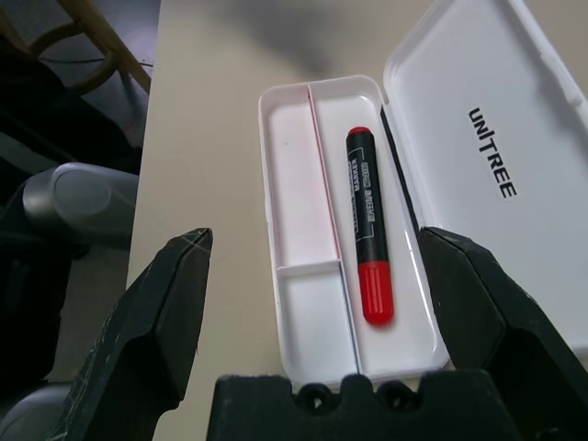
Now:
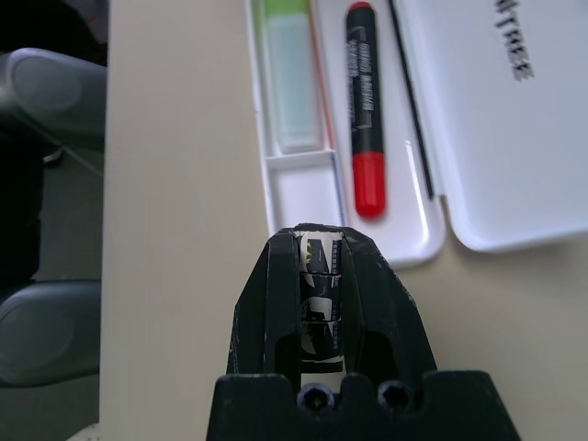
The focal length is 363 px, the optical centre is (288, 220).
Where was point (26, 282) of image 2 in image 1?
[39, 383]
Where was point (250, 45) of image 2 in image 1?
[263, 164]
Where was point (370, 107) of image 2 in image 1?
[373, 219]
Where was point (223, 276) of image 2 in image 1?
hidden
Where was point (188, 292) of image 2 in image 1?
[199, 404]
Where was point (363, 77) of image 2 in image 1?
[364, 192]
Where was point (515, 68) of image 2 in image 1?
[501, 187]
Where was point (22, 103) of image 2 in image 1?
[59, 211]
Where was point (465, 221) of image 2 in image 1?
hidden
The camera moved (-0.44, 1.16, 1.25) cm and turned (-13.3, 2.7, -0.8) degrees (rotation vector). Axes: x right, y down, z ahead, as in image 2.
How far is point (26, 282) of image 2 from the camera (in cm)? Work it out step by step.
Match in image 1: (39, 383)
Lens distortion: small
With the camera's turn undone = (39, 383) rotated by (13.3, -2.7, 0.8) degrees = (31, 290)
Parallax in y = 290 - 282 = 8 px, too small to triangulate
Depth ≈ 33.1 cm
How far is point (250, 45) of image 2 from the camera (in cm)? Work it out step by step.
Match in image 1: (263, 164)
Lens distortion: small
With the camera's turn undone = (263, 164) rotated by (13.3, -2.7, 0.8) degrees = (245, 72)
Parallax in y = 72 - 45 = 27 px
Pixels from centre = 72 - 220 = -148 px
Depth = (focal length · move down - pixels from centre · move ahead) / parallax = (363 · 1.16 - (-148) · 1.25) / 27 = (421.08 - (-185)) / 27 = 606.08 / 27 = 22.4 cm
